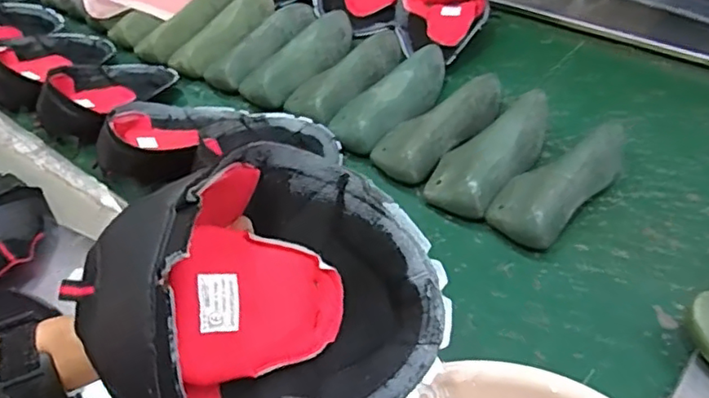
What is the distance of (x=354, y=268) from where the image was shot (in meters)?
0.409

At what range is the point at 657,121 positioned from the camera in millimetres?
930

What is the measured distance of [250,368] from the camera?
35.1 cm

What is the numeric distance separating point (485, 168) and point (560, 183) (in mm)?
98

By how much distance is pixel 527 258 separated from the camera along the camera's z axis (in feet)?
2.462

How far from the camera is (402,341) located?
0.416 metres

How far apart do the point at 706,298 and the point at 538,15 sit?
732 mm

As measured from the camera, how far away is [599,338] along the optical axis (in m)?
0.650

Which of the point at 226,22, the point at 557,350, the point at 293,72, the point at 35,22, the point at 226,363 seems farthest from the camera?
the point at 35,22

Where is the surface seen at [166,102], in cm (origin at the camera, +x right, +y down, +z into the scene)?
(-32.1, -16.5, 102.1)

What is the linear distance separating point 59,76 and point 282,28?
0.402m

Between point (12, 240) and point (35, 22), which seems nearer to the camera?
point (12, 240)

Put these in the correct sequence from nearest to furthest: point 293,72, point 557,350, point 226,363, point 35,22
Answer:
point 226,363 < point 557,350 < point 293,72 < point 35,22

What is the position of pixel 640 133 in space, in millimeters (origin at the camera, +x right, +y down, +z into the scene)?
(436, -99, 912)

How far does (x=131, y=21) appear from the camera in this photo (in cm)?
121.2

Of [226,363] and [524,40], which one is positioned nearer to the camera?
[226,363]

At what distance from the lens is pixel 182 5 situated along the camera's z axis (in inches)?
48.84

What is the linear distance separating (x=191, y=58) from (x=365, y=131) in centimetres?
41.0

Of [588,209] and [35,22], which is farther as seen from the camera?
[35,22]

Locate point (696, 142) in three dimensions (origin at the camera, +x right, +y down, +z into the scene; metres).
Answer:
(0.505, -0.083, 0.884)

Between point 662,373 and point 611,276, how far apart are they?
5.43 inches

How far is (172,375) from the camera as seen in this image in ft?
0.934

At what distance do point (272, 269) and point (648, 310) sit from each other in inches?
19.59
